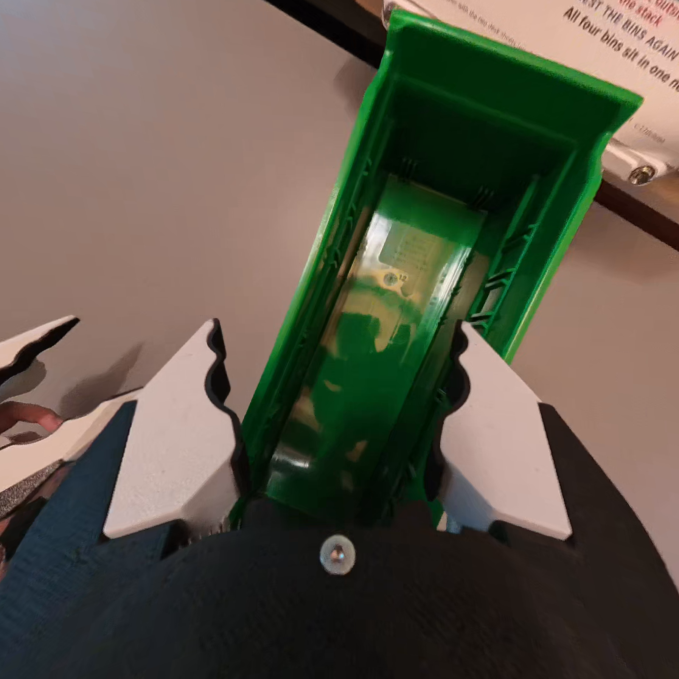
> The point at [111, 86] and the top bin at [387, 294]: which one is nearer to the camera?
the top bin at [387, 294]
> camera to the point at [568, 137] distance pls
Use mm.
about 140 mm
> Camera-to-point at [539, 424] range, in mm?
about 78 mm
> Say which is nearer to the lens: the point at [186, 108] or the point at [421, 424].
the point at [421, 424]
> Tell me the distance from the viewpoint to the point at [414, 386]. Use mm.
about 223 mm
